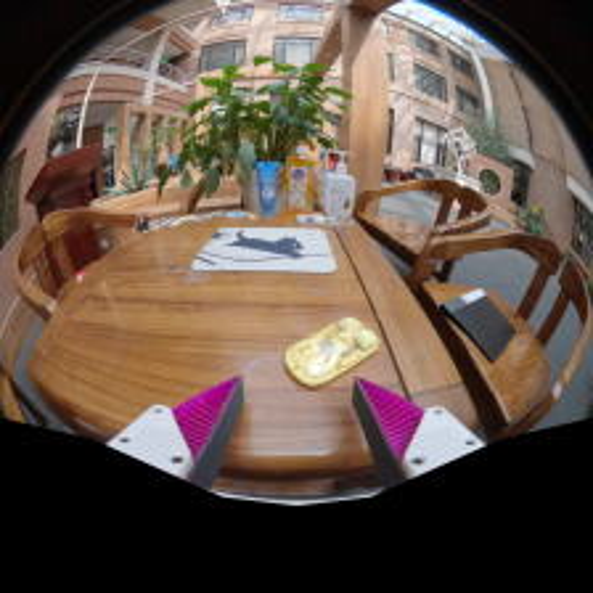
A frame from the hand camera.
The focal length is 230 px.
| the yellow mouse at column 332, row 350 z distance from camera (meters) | 0.24 |
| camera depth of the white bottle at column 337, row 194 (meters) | 0.61 |
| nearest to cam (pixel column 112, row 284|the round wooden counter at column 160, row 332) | round wooden counter at column 160, row 332 |
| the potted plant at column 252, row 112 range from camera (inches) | 32 |
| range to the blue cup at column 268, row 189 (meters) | 0.60 |
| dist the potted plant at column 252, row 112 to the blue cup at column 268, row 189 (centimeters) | 60 |
